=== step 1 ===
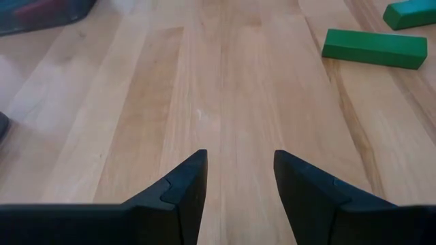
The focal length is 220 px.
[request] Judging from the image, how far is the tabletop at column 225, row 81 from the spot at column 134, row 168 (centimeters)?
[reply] 10.9
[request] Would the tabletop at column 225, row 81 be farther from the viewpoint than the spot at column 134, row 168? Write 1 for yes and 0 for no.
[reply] 1
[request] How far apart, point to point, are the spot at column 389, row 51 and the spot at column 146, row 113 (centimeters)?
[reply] 21.1
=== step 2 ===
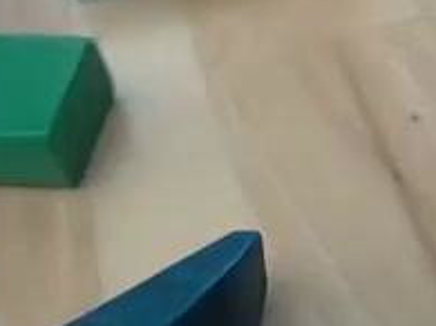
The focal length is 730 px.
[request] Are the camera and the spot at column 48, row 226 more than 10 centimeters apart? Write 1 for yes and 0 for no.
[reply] 1
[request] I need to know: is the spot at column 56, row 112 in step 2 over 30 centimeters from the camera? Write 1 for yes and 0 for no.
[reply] 0
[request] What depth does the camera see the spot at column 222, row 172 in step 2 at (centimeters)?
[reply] 13.1
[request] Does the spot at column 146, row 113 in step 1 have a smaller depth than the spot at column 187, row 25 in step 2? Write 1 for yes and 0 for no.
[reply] 0
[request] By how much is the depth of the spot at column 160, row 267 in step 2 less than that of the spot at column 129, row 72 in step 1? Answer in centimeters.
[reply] 11.6
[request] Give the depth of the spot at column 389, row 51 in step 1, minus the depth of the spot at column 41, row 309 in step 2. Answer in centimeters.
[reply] 5.6
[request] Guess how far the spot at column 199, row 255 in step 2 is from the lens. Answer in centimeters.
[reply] 10.0
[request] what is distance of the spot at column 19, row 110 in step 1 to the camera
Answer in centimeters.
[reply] 23.1
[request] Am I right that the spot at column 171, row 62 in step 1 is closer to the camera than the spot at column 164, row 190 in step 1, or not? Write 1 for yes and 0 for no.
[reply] 0
